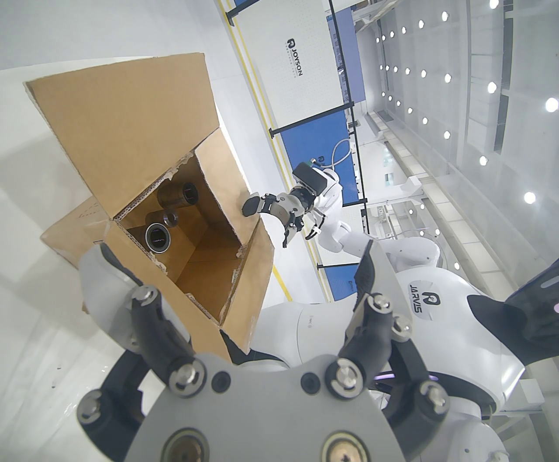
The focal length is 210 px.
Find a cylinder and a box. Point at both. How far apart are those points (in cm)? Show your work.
Cylinder: at (173, 194), depth ≈ 42.1 cm
Box: at (138, 125), depth ≈ 21.8 cm
Difference across the image ≈ 6.3 cm
Depth difference = 42.1 − 21.8 = 20.3 cm
Straight-line distance = √(difference across the image² + depth difference²) = √(6.3² + 20.3²) = 21.3 cm
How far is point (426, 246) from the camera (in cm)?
58.1
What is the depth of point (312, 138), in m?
2.823
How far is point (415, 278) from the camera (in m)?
0.468
